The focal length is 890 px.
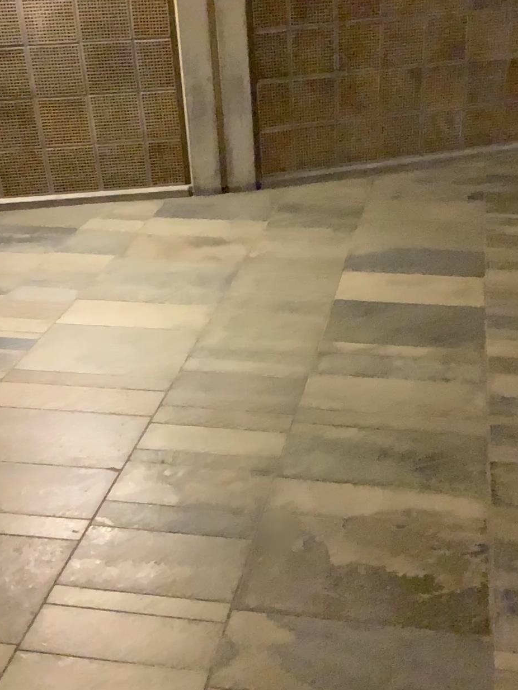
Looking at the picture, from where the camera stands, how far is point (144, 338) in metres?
3.37

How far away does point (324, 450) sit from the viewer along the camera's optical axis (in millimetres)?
2668

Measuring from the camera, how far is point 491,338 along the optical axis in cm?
321

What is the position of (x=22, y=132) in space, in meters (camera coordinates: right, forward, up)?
(-1.20, 4.53, 1.08)

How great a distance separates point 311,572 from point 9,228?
2.84 metres

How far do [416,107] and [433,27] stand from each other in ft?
1.42

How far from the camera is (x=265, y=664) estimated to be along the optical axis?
1975 millimetres

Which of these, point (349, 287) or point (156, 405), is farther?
point (349, 287)

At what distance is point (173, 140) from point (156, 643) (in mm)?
3123

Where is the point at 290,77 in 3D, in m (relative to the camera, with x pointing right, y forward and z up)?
(0.17, 4.62, 1.41)

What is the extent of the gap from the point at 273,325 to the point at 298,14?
76.2 inches

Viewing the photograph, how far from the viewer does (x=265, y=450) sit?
2.69 metres

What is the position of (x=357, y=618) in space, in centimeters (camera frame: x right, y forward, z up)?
(23, 207, -63)

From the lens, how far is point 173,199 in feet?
15.3

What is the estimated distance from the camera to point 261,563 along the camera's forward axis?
226 cm

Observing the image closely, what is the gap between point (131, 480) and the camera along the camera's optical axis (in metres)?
2.60

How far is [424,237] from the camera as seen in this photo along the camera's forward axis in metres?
4.10

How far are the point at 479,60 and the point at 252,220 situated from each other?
1.63 meters

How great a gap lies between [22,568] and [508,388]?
5.25 feet
